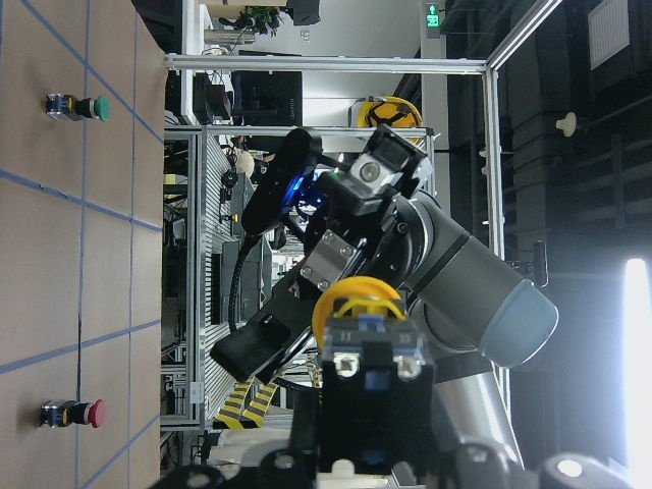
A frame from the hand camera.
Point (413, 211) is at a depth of 28cm.
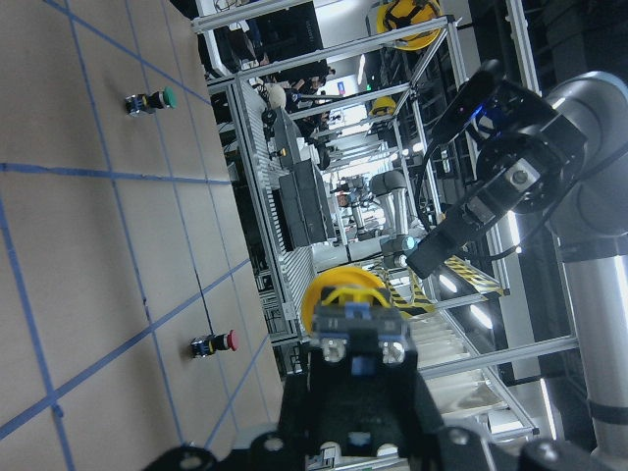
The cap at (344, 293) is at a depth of 17cm.
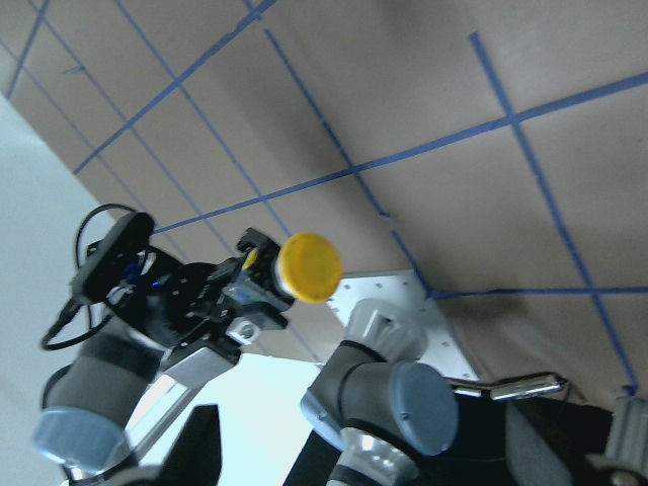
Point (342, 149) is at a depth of 66cm.
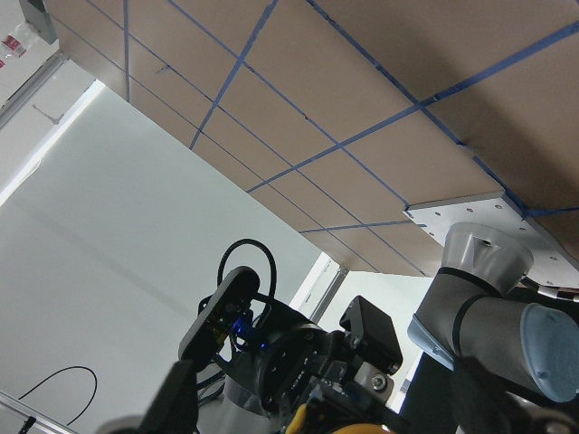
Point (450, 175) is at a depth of 68cm.
